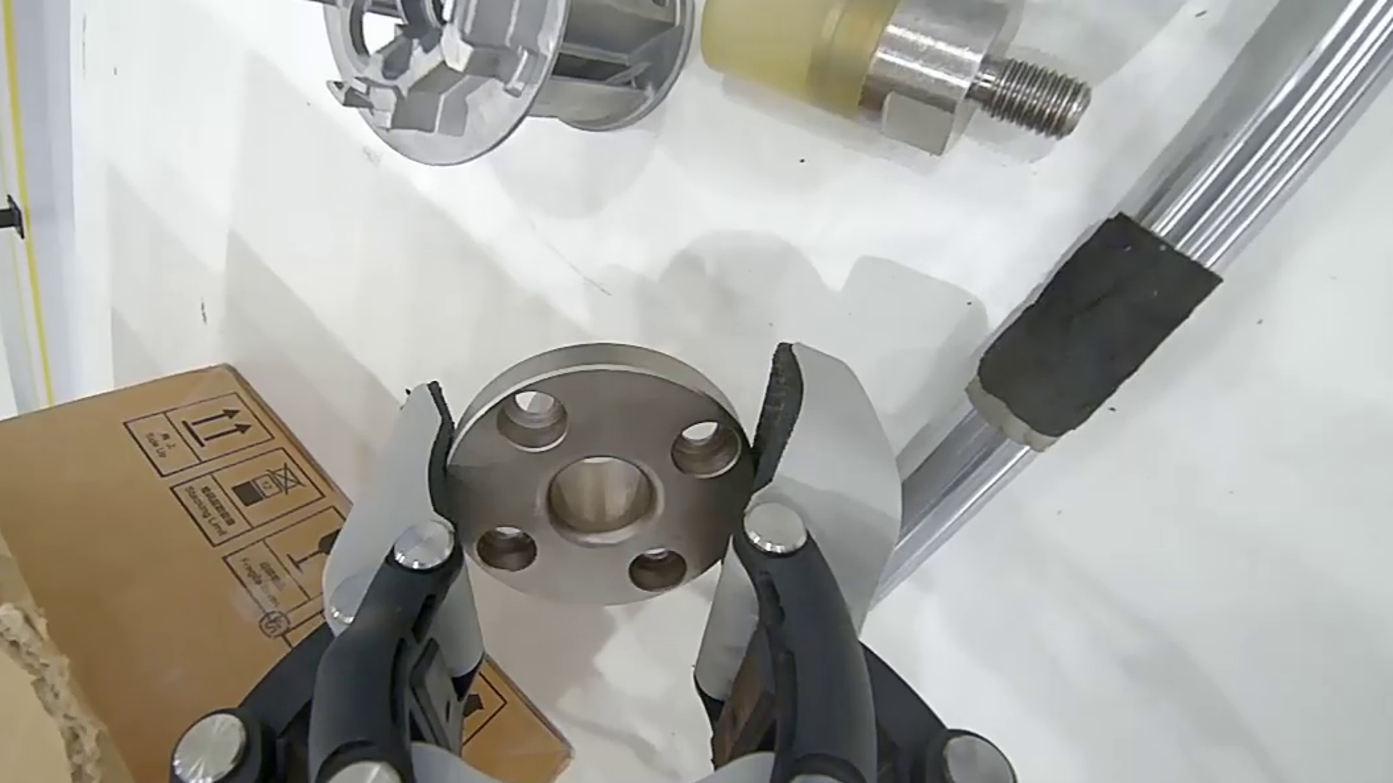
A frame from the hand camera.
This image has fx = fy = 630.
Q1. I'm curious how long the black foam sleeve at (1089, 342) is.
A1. Maybe 3.8 cm.

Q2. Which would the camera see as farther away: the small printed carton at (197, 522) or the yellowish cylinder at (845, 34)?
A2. The small printed carton is more distant.

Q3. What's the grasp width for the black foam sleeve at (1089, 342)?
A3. 1.9 cm or so.

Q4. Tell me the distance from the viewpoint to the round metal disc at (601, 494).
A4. Roughly 11.4 cm from the viewpoint.

